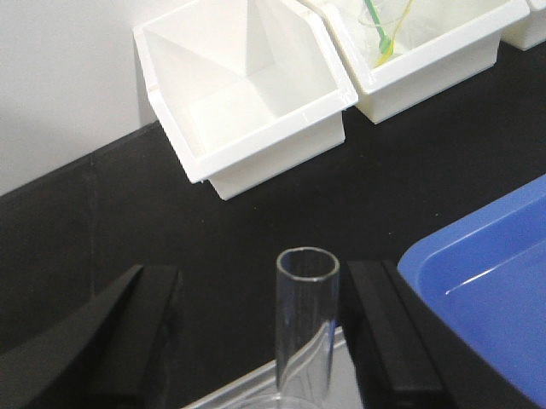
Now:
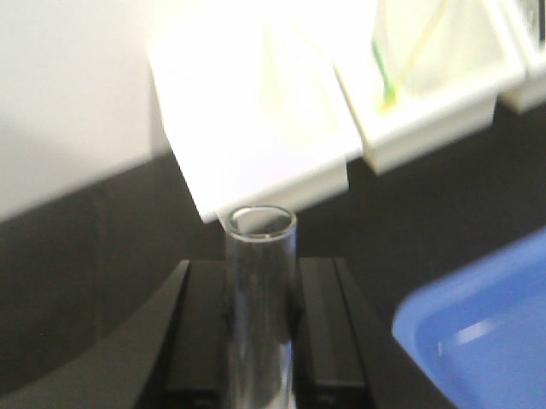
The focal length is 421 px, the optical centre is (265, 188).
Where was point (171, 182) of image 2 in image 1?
[161, 150]
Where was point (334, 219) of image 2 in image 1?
[330, 174]
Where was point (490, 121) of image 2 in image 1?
[491, 62]
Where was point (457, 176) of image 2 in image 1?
[457, 121]
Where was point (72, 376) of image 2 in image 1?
on the gripper
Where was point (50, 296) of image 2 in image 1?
[45, 271]
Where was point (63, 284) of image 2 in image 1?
[57, 258]
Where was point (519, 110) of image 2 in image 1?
[521, 48]
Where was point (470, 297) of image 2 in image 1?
[474, 242]
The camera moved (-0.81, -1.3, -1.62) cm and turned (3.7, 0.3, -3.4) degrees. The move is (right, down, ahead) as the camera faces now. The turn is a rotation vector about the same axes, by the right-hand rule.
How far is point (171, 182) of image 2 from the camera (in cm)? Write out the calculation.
In image 1: (161, 150)
Lens distortion: small
Without the rotation = (161, 150) rotated by (-3.7, -0.3, 3.4) degrees = (161, 171)
Disparity in y = 171 - 182 = -11 px
Pixels from centre = 171 - 188 = -17 px
Depth = (focal length · move down - pixels from centre · move ahead) / disparity = (421 · (-1.3) - (-17) · (-1.62)) / (-11) = (-547.3 - 27.54) / (-11) = -574.84 / (-11) = 52.3 cm
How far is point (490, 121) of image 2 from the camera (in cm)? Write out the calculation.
In image 1: (491, 62)
Lens distortion: small
Without the rotation = (491, 62) rotated by (-3.7, -0.3, 3.4) degrees = (491, 105)
Disparity in y = 105 - 121 = -16 px
Pixels from centre = 105 - 188 = -83 px
Depth = (focal length · move down - pixels from centre · move ahead) / disparity = (421 · (-1.3) - (-83) · (-1.62)) / (-16) = (-547.3 - 134.46) / (-16) = -681.76 / (-16) = 42.6 cm
